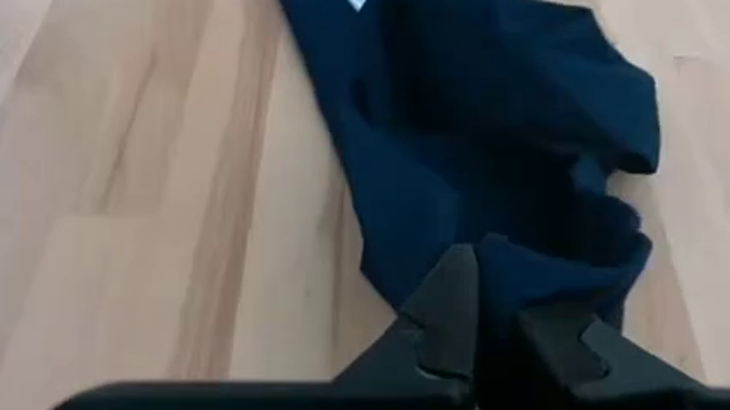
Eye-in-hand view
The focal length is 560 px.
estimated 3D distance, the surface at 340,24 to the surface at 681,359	10.9 in
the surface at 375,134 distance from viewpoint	12.6 in
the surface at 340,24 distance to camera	14.0 in
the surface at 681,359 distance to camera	10.9 in
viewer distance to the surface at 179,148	12.5 in
